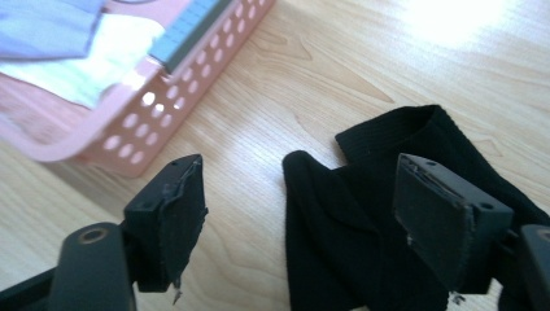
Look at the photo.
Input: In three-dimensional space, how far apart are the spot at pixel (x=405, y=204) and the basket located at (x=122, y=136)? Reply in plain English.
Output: It comes to 14.5 cm.
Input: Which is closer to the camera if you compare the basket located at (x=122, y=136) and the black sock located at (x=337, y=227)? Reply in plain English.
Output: It's the basket.
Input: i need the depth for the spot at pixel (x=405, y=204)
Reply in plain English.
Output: Maybe 9.1 cm.
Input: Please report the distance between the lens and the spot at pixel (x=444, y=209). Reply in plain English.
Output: The camera is 7.2 cm from the spot at pixel (x=444, y=209).
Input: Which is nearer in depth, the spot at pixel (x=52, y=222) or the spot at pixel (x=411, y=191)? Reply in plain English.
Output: Looks like the spot at pixel (x=411, y=191).
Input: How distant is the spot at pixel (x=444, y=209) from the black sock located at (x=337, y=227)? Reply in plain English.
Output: Roughly 12.1 cm in a straight line.
